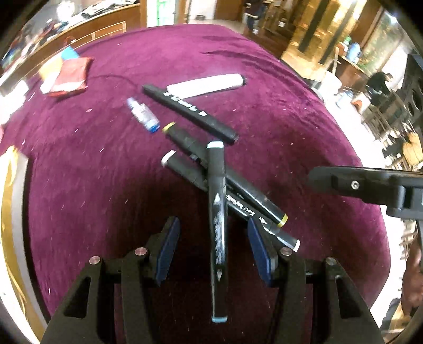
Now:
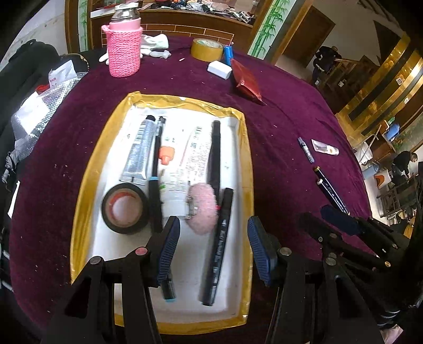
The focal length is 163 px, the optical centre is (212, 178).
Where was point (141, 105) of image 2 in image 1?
out of view
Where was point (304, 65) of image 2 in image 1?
[240, 20]
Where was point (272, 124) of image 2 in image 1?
[86, 109]
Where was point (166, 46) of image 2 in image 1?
[26, 89]
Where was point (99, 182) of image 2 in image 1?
out of view
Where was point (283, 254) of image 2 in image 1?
on the gripper
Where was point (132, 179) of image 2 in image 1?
out of view
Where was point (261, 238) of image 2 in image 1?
on the gripper
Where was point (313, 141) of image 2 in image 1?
[174, 86]
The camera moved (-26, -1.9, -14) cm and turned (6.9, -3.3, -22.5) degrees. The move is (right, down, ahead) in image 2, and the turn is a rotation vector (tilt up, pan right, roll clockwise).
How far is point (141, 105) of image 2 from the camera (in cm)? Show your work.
Same point in image 1: out of view, so can't triangulate
Depth by eye ~ 21.9 cm
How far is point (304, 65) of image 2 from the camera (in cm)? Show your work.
Same point in image 1: (240, 20)
Lens distortion: too large to triangulate
Depth by eye ~ 333.2 cm
